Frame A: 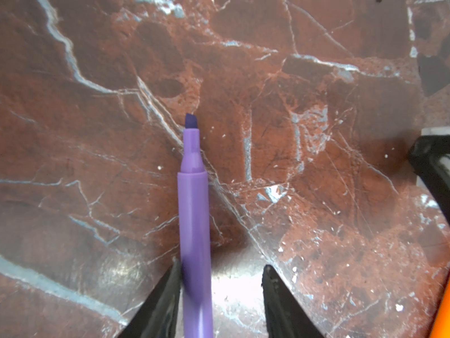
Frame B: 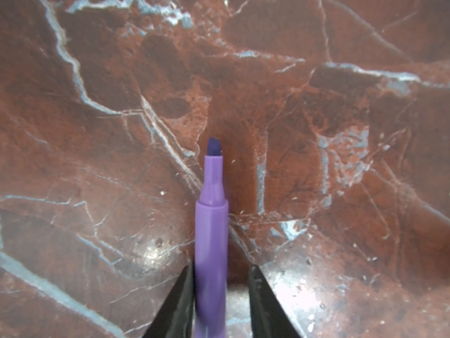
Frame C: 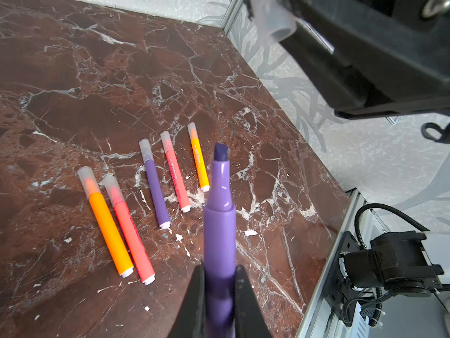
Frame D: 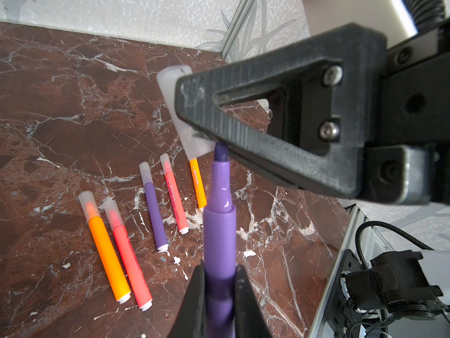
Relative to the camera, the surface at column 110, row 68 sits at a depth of 40 centimetres.
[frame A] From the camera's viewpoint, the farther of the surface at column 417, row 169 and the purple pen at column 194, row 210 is the surface at column 417, row 169.
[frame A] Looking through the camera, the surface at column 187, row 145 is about 9 centimetres away.
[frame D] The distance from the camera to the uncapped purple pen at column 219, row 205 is 7 centimetres.
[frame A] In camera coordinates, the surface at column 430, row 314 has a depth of 14 centimetres.
